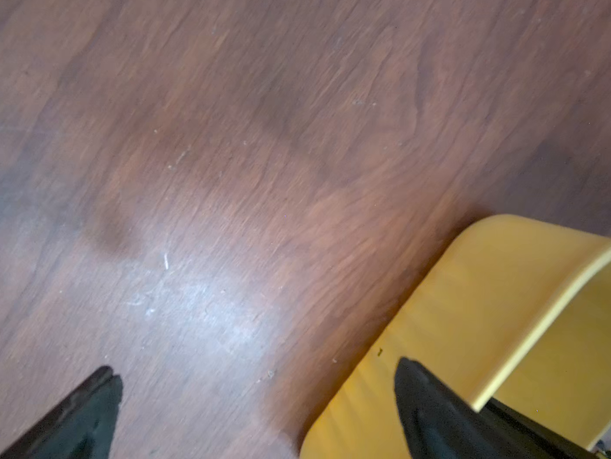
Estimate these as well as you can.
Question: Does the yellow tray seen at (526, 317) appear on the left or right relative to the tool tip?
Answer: right

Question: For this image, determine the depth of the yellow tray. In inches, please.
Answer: 5.3 inches

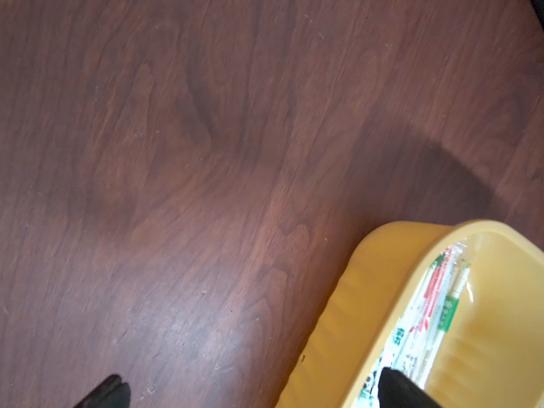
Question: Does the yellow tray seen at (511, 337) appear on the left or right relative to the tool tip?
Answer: right

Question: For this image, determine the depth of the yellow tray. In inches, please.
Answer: 8.0 inches

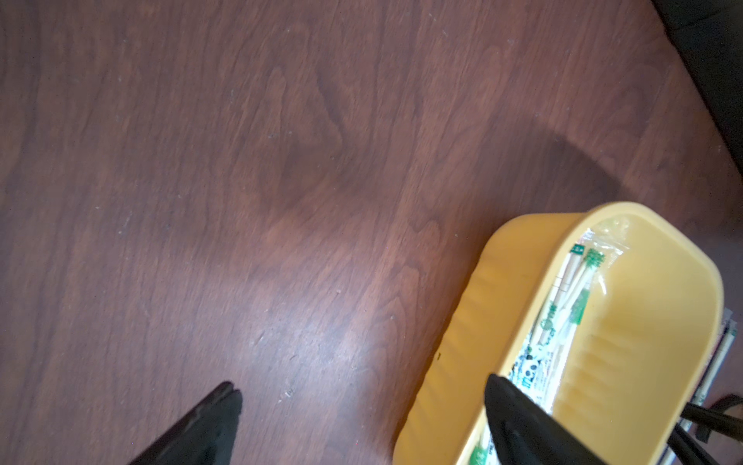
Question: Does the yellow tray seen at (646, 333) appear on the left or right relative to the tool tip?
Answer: right

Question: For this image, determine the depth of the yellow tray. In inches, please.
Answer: 7.7 inches

